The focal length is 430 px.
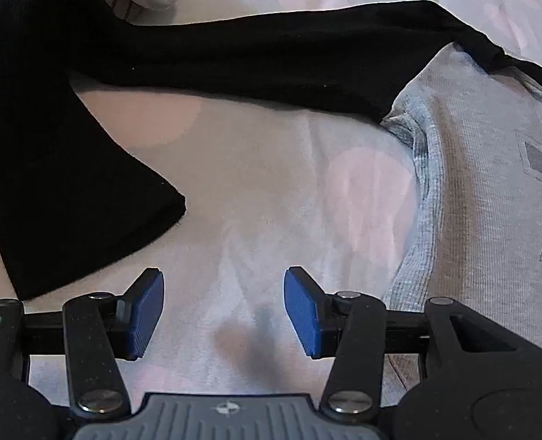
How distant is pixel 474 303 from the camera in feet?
0.699

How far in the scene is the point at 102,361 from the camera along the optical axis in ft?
0.236

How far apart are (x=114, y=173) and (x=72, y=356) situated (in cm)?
12.7

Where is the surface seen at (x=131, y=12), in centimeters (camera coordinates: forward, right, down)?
(24.4, -9.0, -13.6)

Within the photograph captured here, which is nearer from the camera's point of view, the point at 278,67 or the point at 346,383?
the point at 346,383

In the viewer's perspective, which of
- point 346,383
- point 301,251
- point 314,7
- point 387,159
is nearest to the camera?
point 346,383

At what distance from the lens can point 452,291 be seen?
212 mm

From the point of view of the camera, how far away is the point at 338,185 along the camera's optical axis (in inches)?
8.96

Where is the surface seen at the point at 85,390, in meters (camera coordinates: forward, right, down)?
(0.063, -0.030, 0.030)

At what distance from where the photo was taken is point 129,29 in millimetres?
225

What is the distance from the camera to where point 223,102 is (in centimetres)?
23.5

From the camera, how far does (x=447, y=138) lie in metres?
0.268

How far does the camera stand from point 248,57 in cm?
25.1

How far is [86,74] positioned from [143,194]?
0.090 m

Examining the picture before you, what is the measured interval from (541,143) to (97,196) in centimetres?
33.9

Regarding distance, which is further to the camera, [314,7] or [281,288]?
[314,7]

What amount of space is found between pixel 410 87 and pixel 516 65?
0.158 m

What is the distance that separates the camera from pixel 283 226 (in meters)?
0.207

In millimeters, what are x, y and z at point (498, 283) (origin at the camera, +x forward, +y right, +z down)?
(224, 135, 40)

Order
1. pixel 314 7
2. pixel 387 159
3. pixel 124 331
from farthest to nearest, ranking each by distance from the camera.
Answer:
pixel 314 7 > pixel 387 159 > pixel 124 331

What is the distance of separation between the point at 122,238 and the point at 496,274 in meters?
0.206

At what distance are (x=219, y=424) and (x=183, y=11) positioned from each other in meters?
0.277

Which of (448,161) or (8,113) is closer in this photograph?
(8,113)
